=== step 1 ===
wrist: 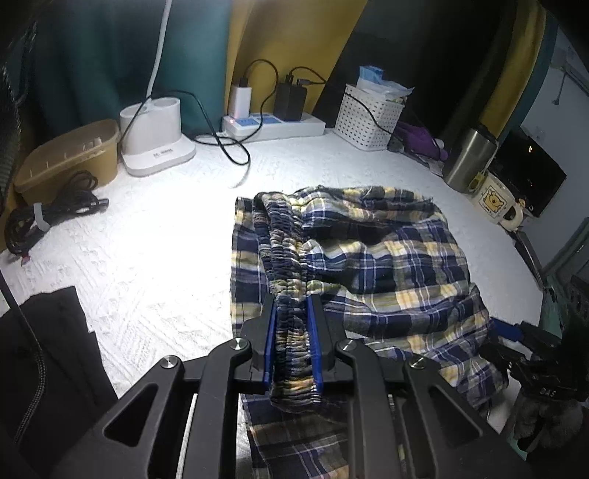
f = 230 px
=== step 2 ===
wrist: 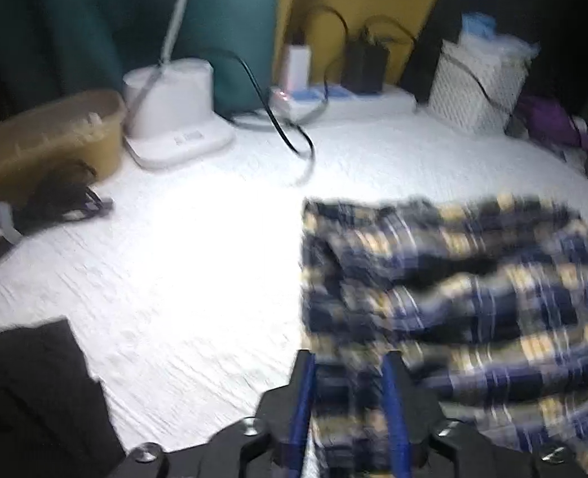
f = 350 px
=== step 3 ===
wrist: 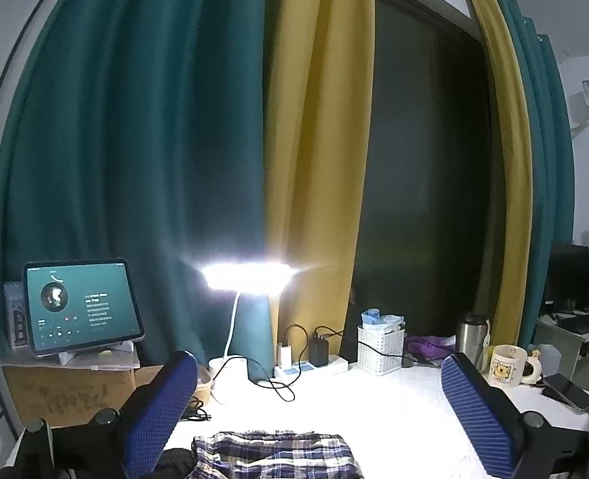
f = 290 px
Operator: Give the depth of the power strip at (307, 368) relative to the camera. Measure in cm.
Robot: ~67.4 cm
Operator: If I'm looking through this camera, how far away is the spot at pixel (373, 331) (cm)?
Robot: ~68.0 cm
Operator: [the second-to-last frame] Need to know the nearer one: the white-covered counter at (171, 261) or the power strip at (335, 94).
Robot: the white-covered counter
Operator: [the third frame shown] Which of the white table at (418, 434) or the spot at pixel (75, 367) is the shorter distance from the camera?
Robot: the spot at pixel (75, 367)
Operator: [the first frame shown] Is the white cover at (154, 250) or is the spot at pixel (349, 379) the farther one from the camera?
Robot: the white cover at (154, 250)
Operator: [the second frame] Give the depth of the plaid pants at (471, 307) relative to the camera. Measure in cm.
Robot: ~14.7 cm
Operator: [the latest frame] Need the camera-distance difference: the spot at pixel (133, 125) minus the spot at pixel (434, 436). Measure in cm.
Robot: ~11.0 cm
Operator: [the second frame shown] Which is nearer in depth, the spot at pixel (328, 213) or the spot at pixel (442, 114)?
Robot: the spot at pixel (328, 213)
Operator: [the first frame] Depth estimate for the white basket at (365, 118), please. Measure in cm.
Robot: ~35.4 cm
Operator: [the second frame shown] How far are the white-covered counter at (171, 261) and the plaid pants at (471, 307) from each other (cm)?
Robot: ~18.0 cm
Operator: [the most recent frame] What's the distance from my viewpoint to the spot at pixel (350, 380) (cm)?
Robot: ~65.4 cm
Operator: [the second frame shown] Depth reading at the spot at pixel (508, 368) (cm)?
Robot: ~13.2 cm
